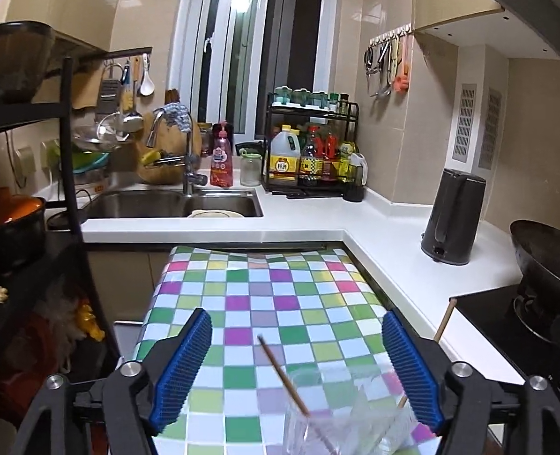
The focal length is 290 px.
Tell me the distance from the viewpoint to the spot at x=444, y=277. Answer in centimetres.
That's 62.2 cm.

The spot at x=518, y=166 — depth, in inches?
29.0 in from the camera.

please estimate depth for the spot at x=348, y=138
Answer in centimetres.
Looks like 129.5 cm.

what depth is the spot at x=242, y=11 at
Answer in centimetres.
Roughly 113.0 cm.

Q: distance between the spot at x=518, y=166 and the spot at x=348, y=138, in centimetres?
The distance is about 78.3 cm.

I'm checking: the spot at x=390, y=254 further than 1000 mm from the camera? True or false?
False.

